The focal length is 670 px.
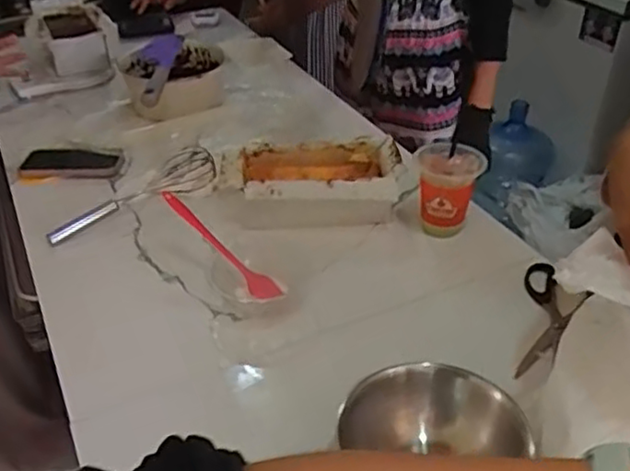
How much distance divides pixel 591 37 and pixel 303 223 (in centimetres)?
140.4

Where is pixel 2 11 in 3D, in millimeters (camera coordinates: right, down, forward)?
(-1049, -753, 2259)

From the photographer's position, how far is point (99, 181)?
106.2 cm

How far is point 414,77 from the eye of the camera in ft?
4.115

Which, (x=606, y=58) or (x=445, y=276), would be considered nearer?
(x=445, y=276)

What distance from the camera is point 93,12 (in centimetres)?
139.6

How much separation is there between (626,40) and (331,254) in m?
1.421

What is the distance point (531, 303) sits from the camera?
785 millimetres

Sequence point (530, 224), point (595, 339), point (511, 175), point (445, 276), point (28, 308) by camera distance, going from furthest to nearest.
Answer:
1. point (511, 175)
2. point (530, 224)
3. point (28, 308)
4. point (445, 276)
5. point (595, 339)

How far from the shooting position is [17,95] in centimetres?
129.4

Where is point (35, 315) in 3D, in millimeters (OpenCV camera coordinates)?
(-401, 116, 967)

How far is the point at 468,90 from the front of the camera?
1.253 meters

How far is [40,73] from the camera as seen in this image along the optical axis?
1301mm

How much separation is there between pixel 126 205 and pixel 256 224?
191 millimetres

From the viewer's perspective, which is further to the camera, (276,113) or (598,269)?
(276,113)

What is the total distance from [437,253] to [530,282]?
12.3cm

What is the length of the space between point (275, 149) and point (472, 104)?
1.501 feet

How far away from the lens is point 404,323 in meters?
0.762

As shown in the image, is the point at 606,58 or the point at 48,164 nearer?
the point at 48,164

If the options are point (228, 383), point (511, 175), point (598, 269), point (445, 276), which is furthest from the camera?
point (511, 175)

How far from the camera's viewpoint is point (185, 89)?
3.890ft

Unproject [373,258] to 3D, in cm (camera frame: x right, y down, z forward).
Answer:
(7.6, 3.1, 87.5)

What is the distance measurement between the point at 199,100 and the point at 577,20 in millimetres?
1276
